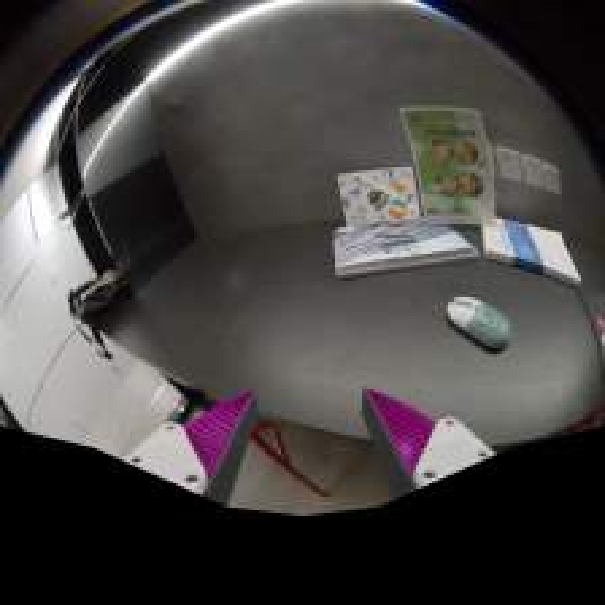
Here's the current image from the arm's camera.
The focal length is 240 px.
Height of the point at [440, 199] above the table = 8 centimetres
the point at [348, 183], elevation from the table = 12 centimetres
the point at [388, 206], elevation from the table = 5 centimetres
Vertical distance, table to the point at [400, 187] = 10 centimetres
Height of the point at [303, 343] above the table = 0 centimetres
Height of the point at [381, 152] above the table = 20 centimetres
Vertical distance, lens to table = 24 centimetres
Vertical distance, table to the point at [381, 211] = 4 centimetres
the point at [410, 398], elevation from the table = 0 centimetres
